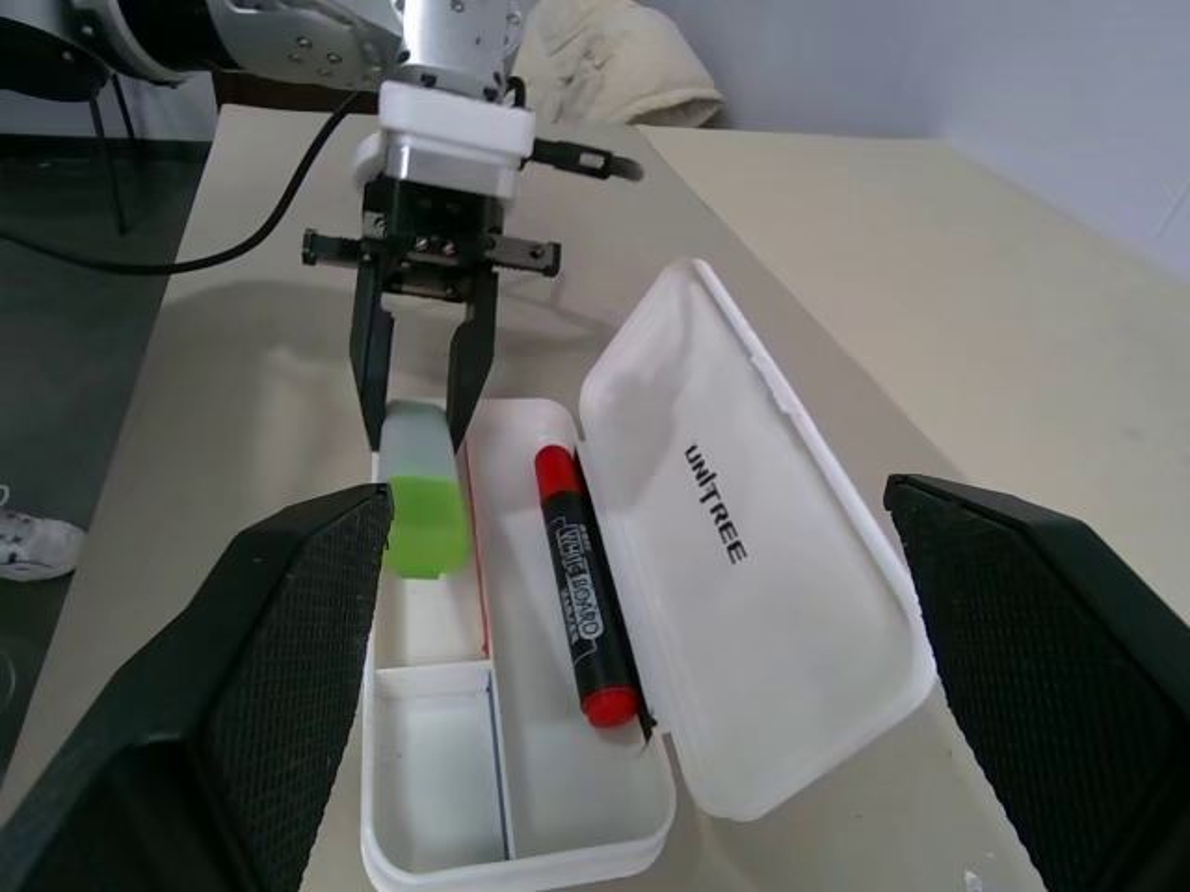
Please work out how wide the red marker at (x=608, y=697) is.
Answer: 17 millimeters
